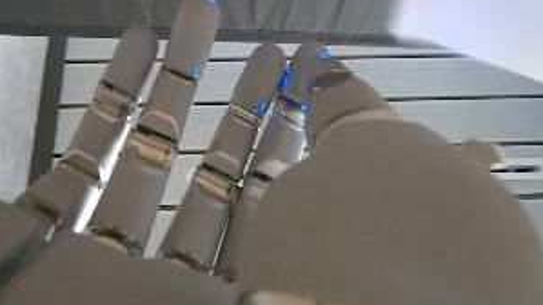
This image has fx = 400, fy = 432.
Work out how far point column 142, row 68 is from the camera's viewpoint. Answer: 135 millimetres
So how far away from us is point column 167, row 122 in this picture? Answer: 127 millimetres
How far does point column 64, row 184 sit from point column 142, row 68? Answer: 48 millimetres
